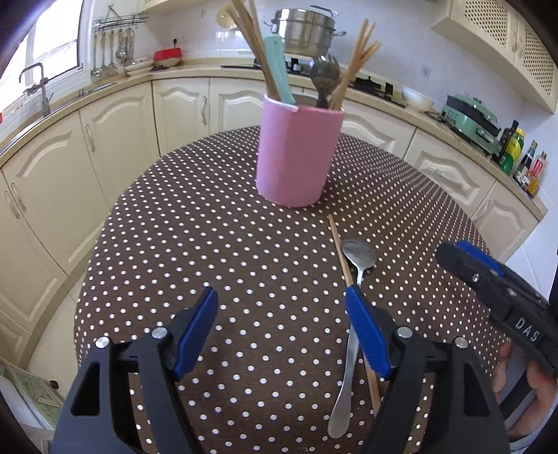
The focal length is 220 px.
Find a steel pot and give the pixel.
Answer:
[307,31]

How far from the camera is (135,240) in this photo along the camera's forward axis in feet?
0.562

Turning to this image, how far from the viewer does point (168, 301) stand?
0.140 meters

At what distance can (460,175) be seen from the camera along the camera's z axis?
0.559 m

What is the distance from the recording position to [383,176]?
31.4cm

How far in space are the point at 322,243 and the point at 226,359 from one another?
0.133 meters

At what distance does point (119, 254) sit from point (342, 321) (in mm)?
205

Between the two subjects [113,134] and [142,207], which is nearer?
[142,207]

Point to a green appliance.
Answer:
(470, 122)

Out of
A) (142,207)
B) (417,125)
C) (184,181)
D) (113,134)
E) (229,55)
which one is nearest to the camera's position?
(142,207)

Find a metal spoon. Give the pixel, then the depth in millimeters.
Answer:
[360,253], 192 millimeters

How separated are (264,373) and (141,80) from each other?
4.017 ft

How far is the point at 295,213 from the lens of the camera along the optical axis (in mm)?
225

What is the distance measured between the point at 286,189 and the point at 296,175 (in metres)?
0.020

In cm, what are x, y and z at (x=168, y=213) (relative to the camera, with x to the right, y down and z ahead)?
(-11.6, -2.1, 20.1)

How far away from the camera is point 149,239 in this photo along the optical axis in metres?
0.177

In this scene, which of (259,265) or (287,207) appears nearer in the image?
(259,265)

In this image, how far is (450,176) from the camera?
23.06 inches

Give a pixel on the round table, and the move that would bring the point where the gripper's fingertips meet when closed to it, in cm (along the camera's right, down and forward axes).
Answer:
[209,244], offset (-6.3, -2.5, 5.2)

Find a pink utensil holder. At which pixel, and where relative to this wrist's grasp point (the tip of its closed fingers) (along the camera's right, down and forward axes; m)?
(296, 153), offset (0.015, -0.107, 0.055)

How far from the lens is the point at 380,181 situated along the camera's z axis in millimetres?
302

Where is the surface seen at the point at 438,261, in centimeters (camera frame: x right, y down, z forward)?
(11.5, 2.0, 12.4)
